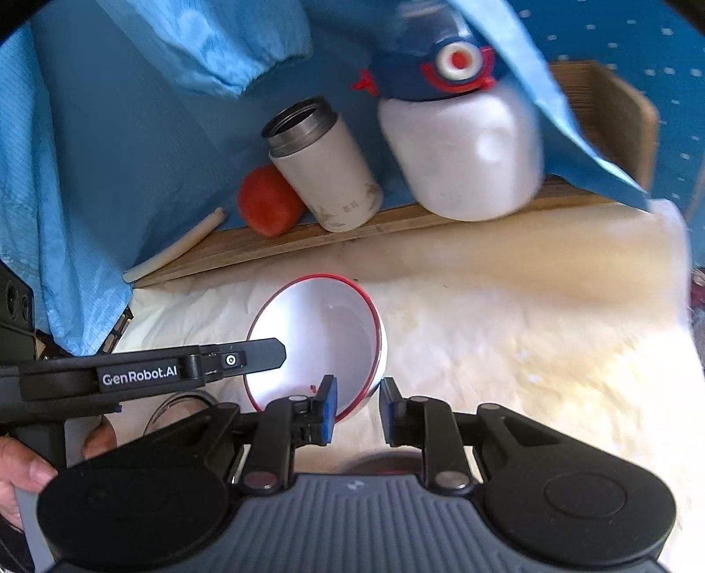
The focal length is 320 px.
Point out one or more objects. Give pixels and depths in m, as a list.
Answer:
- cream cloth (507,331): 0.240 m

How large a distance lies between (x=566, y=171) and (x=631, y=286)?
102 millimetres

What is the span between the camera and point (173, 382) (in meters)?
0.120

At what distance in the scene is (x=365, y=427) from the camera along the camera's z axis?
0.246 metres

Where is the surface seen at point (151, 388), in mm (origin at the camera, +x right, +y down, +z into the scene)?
(-83, 33, 110)

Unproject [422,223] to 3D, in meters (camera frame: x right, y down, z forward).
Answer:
(0.055, -0.070, 0.265)

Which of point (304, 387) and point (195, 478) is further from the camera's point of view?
point (304, 387)

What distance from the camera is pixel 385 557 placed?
38 millimetres

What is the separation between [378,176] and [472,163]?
12.0 cm

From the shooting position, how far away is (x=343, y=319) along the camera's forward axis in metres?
0.168

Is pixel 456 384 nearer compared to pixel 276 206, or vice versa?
pixel 456 384

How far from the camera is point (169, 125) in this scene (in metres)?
0.288

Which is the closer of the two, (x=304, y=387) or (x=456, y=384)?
(x=304, y=387)

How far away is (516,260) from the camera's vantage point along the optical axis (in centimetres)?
24.3

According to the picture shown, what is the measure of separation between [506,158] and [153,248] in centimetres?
49.2

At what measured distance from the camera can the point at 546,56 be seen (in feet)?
0.630

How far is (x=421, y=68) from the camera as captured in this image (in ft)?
0.450

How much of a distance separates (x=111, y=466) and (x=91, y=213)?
49.6 centimetres
